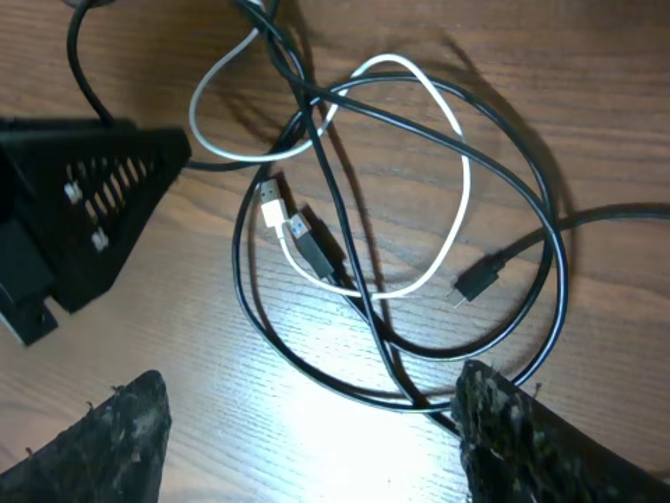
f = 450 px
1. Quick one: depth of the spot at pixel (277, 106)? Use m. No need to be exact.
approximately 0.26 m
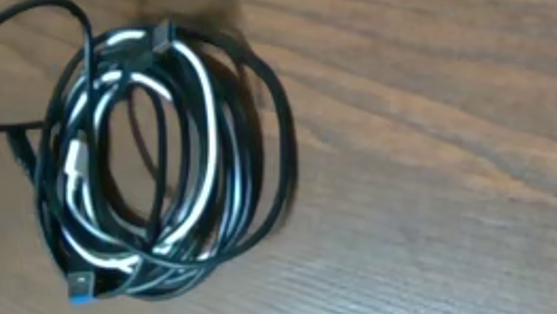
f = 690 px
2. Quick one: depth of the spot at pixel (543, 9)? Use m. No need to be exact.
approximately 0.28 m
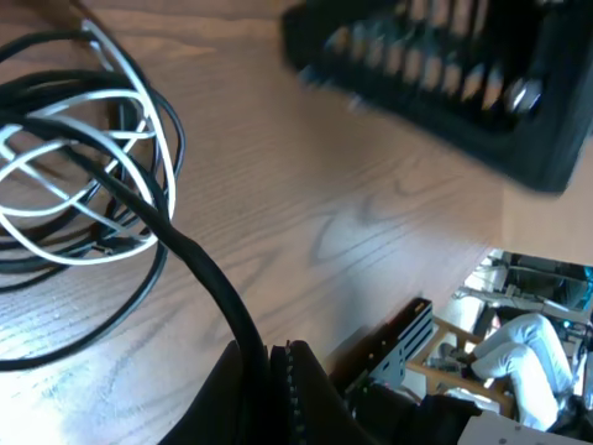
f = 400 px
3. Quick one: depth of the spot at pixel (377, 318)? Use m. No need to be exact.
approximately 0.55 m
